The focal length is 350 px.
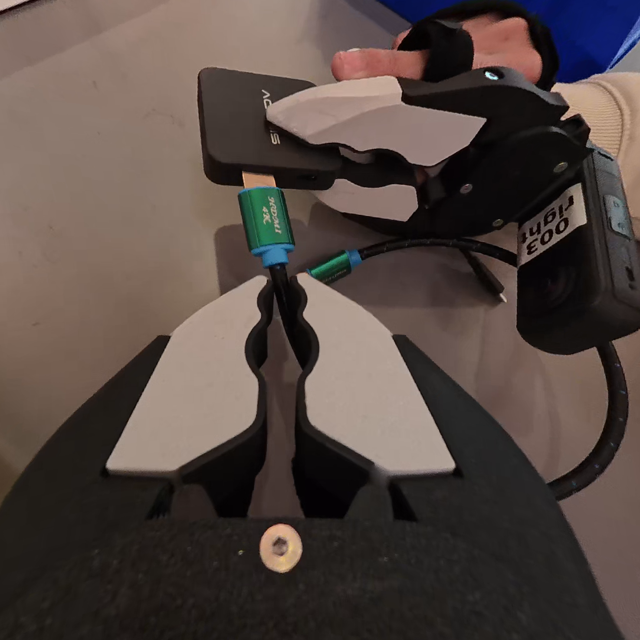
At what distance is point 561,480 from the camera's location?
0.520 ft

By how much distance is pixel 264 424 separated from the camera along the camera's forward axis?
7.5cm

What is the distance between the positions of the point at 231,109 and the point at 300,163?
0.130 ft

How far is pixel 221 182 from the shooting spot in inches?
5.58

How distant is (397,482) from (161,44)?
1.160ft

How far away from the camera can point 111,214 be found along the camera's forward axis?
0.21m

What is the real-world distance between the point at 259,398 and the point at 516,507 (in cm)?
4.9

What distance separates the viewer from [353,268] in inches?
9.08

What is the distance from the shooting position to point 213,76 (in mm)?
151

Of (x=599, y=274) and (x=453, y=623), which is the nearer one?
(x=453, y=623)

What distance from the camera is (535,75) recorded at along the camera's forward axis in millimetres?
174

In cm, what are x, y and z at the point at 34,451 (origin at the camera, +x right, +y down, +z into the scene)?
(-14.0, 6.4, 16.0)

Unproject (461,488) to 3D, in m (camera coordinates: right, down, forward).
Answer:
(0.024, 0.029, 0.064)

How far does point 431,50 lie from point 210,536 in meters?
0.19

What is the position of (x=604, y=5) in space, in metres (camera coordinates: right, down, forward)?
(0.189, -0.212, 0.246)

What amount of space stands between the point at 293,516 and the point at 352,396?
128 millimetres

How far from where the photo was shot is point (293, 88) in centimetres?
16.6

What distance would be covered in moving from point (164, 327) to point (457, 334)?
179 millimetres

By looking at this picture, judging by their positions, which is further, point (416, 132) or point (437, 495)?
point (416, 132)

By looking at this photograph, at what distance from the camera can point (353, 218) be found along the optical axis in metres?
0.20

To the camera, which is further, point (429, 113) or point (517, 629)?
point (429, 113)
